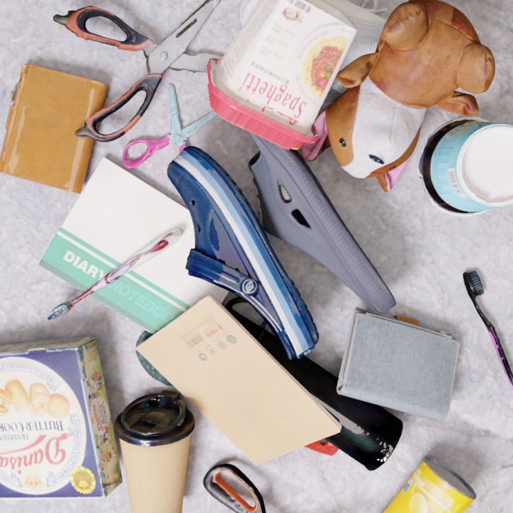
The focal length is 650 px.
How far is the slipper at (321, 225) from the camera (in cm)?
70.9
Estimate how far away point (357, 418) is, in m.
0.71
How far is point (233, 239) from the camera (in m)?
0.66
